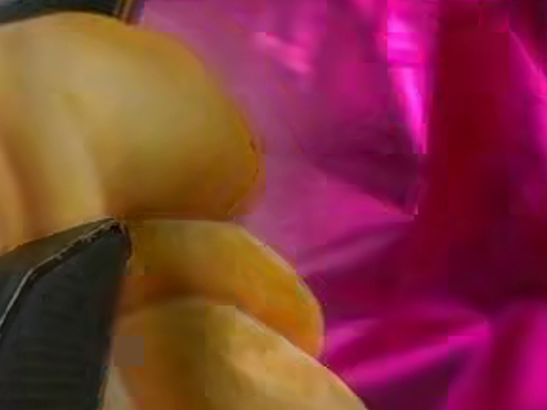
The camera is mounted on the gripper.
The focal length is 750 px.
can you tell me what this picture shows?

a blurry close-up of rounded yellowish-tan shapes that look like fingers, with dark pieces at the left edge and a shiny, crinkly magenta surface on the right.

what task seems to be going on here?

hard to tell, maybe handling something shiny

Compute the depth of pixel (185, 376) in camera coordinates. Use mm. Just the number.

105

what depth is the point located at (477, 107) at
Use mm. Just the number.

94

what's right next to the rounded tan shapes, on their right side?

a shiny magenta surface

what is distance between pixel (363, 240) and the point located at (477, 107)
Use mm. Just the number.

23

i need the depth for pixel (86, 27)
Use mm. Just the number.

120

